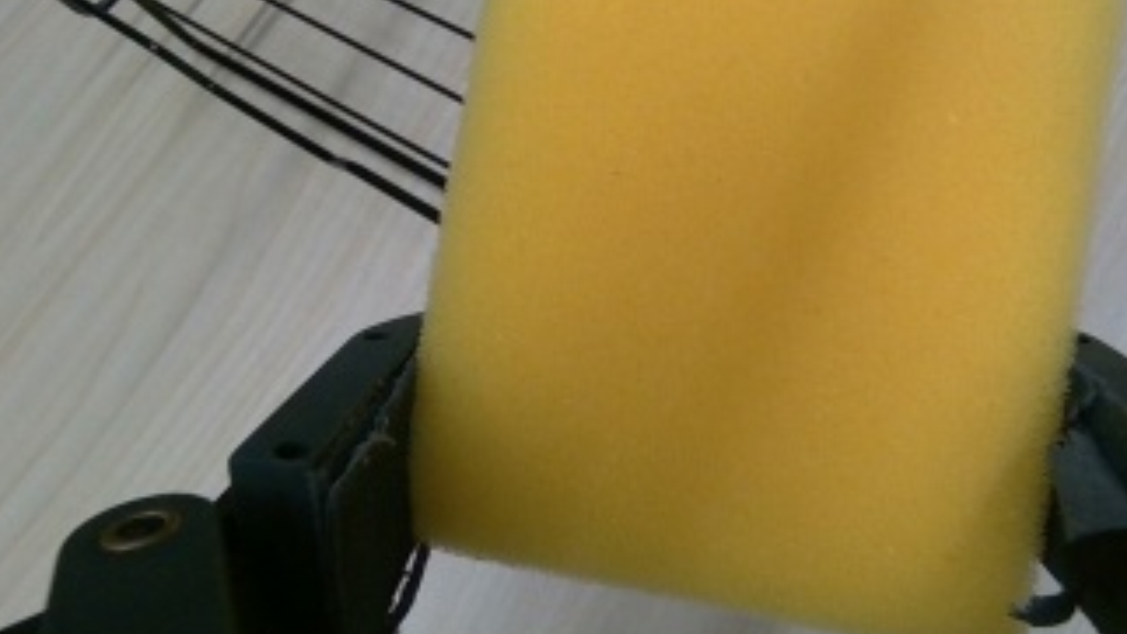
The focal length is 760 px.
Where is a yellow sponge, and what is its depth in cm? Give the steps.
Pixel: (747, 348)
Edge pixels: (455, 183), (1077, 284)
Size in the image = √((1077 - 455)² + (284 - 183)²) = 630 px
True size ≈ 6.6 cm
Distance from the camera = focal length × true size / size in the image = 760 × 6.6 / 630 = 8.0 cm
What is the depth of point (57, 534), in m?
0.231
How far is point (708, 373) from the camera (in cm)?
7.8
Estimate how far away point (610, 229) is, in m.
0.079
